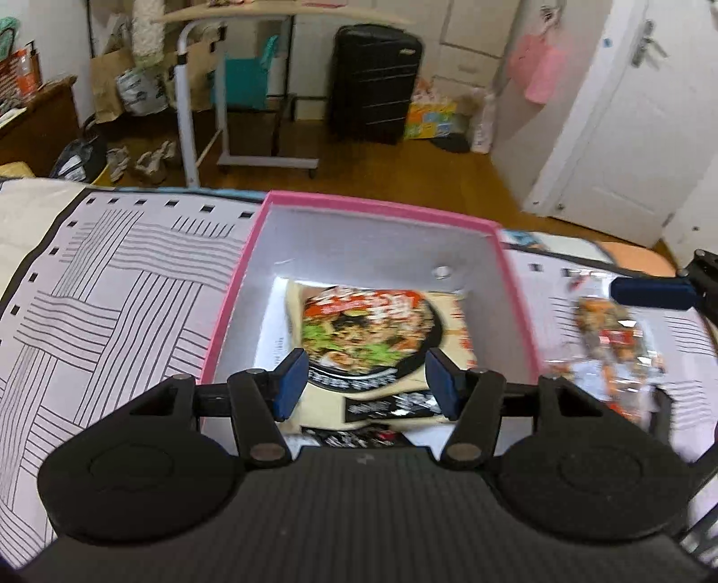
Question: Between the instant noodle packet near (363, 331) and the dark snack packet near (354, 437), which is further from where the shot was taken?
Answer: The instant noodle packet

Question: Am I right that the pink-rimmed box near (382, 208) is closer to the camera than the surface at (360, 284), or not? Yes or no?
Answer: Yes

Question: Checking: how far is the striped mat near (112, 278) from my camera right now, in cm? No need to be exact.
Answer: 30 cm

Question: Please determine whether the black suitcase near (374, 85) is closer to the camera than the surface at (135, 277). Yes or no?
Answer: No

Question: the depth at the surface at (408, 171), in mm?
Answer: 1365 mm

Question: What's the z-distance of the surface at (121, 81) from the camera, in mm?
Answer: 929 mm

